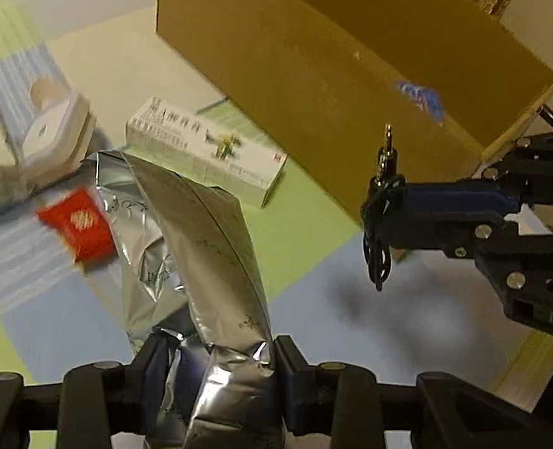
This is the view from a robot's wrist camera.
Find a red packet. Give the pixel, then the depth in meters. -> (79, 227), 0.298 m
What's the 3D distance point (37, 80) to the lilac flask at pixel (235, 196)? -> lilac flask not visible
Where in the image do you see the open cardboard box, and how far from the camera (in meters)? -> (333, 44), 0.299 m
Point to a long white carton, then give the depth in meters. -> (208, 151), 0.355 m
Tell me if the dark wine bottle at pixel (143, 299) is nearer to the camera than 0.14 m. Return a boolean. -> not found
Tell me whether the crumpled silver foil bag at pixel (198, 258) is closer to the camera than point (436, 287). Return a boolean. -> true
